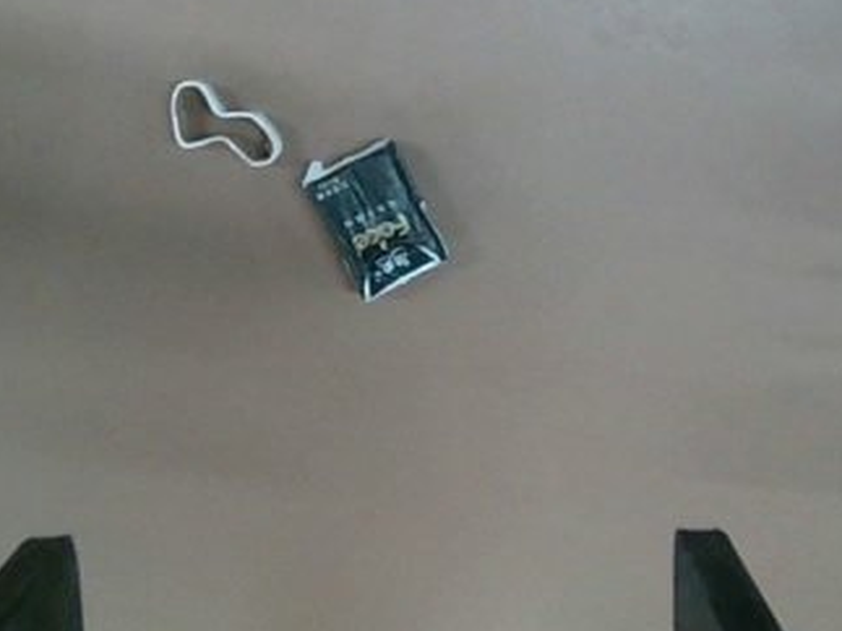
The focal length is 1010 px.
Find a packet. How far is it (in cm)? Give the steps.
Location: (374, 220)
Endpoints: (344, 156), (406, 283)
Apparent size = √((406 − 344)² + (283 − 156)²) = 141 px
True size ≈ 7.6 cm
Distance = focal length × true size ÷ apparent size = 1010 × 7.6 ÷ 141 = 54.4 cm
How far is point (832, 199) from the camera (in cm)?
56.6
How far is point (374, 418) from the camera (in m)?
0.595
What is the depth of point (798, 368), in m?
0.585
